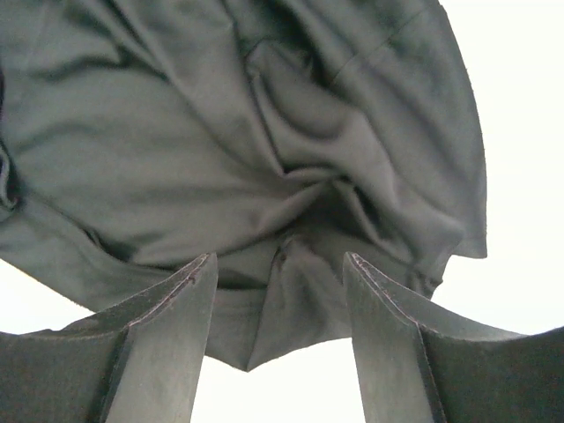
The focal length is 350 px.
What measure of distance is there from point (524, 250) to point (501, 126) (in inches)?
3.28

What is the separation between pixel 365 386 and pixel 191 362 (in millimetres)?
56

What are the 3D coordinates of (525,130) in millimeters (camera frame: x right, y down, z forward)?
(151, -53, 213)

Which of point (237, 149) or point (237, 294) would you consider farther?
point (237, 294)

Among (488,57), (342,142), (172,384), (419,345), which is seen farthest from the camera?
(488,57)

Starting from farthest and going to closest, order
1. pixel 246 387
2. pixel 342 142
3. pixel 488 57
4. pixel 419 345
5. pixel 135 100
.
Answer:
pixel 246 387
pixel 135 100
pixel 488 57
pixel 342 142
pixel 419 345

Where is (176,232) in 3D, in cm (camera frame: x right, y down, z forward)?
(-7.7, 1.2, 25.2)

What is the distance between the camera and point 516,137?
214 millimetres

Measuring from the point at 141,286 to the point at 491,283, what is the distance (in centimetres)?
25.1

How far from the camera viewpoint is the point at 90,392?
58 mm

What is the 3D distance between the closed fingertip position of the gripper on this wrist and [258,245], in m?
0.099

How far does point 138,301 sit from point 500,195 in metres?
0.225

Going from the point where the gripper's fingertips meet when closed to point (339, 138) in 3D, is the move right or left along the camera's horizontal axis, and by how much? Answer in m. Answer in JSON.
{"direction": "right", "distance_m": 0.030}

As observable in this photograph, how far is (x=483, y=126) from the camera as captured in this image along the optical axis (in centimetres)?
21.5

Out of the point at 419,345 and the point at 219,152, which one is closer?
the point at 419,345

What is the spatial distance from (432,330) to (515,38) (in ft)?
0.711

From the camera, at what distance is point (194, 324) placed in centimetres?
11.3

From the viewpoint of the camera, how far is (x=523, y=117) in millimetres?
212

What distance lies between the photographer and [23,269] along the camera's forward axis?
27.6cm

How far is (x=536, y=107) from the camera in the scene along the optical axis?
0.688 feet

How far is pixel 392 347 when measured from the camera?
3.28 inches

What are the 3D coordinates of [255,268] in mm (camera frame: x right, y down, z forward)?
(-20, 38, 251)

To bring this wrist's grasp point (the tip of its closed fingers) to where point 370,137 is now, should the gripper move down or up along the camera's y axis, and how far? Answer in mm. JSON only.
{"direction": "up", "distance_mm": 57}

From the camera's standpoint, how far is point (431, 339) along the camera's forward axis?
0.203 feet

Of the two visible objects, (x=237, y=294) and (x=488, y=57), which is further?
(x=237, y=294)

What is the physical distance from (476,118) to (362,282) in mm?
162

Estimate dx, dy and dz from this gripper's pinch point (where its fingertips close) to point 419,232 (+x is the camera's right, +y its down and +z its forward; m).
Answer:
(0.073, -0.010, 0.030)
